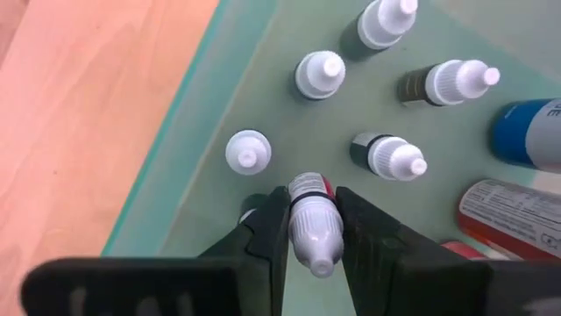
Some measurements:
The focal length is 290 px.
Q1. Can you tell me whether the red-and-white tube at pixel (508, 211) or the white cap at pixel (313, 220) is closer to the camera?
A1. white cap

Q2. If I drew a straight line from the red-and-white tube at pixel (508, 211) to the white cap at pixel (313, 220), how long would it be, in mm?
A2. 103

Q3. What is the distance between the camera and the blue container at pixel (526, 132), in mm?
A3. 133

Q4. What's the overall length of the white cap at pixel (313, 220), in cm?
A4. 2.4

